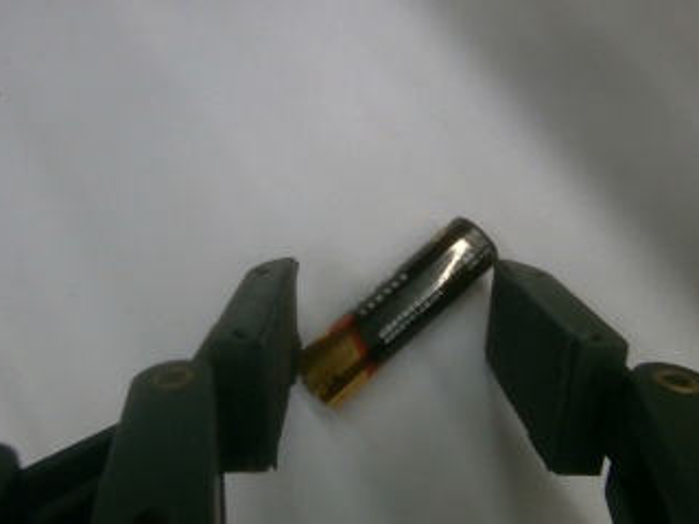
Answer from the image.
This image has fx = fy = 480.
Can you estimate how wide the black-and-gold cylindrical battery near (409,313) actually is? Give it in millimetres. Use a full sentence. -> The real-world width of the black-and-gold cylindrical battery near (409,313) is close to 12 millimetres.
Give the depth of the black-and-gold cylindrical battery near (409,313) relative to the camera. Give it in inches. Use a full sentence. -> The black-and-gold cylindrical battery near (409,313) lies at roughly 3.9 inches from the camera.
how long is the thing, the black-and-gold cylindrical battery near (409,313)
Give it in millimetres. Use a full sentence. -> Along its longest axis, the black-and-gold cylindrical battery near (409,313) measures 51 millimetres.
